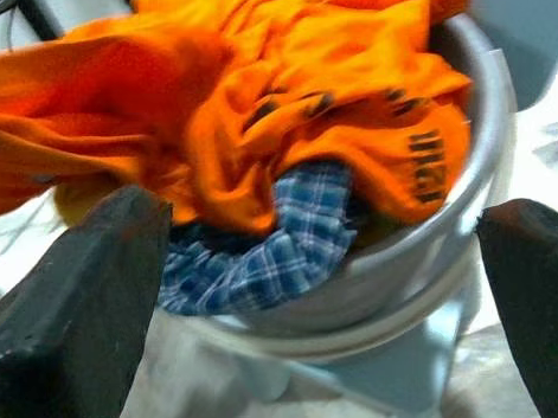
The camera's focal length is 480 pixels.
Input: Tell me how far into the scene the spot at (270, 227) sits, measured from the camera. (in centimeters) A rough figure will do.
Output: 27 centimeters
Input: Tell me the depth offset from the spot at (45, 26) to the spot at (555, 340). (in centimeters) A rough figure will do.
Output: -61 centimeters
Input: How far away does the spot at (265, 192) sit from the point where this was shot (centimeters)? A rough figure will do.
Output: 28 centimeters
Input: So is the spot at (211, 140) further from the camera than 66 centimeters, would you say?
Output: No
